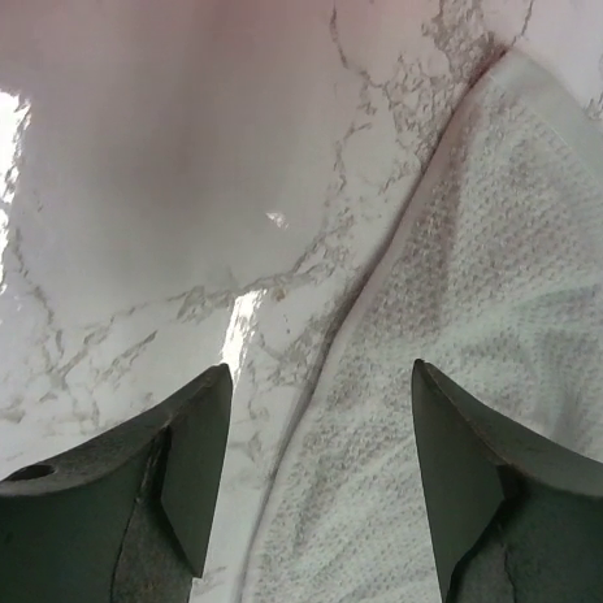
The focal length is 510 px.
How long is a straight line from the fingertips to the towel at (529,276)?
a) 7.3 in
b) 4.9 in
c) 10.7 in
b)
